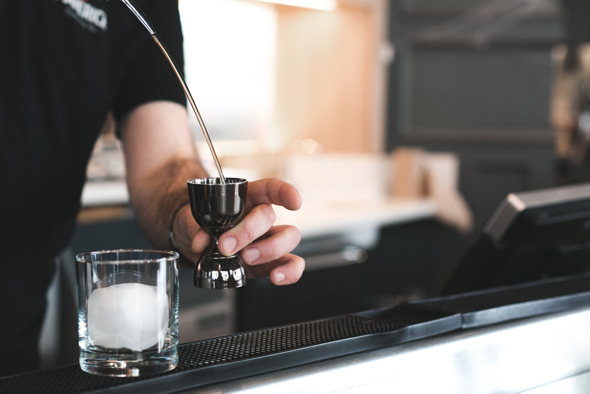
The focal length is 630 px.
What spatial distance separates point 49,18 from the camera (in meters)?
1.00

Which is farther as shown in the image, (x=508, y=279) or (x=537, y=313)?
(x=508, y=279)

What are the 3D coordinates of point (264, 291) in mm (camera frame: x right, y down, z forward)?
(-109, 333, 2236)

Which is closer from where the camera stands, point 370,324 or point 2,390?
point 2,390

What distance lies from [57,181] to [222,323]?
1.50m

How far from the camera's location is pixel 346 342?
1.79 feet

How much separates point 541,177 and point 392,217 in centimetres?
94

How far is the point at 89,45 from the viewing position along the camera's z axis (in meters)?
1.02

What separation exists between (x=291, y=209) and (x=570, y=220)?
378mm

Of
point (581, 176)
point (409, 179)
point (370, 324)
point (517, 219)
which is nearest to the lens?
point (370, 324)

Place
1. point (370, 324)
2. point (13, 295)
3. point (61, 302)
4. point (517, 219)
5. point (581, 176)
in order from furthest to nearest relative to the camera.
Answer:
point (581, 176) > point (61, 302) > point (13, 295) > point (517, 219) > point (370, 324)

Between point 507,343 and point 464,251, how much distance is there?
2.38m

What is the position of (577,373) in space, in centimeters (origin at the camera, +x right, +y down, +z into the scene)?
(31, 20, 70)

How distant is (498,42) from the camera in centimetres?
303

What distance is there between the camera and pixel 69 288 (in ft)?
6.66

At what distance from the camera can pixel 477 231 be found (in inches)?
123

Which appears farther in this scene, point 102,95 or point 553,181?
point 553,181

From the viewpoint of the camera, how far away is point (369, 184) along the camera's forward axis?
10.4 ft

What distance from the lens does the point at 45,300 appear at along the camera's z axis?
1.09m

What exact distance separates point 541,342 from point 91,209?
75.4 inches

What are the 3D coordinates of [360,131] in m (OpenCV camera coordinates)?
(0.37, -0.36, 3.53)

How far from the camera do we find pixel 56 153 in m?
1.04

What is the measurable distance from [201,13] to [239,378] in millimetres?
2670
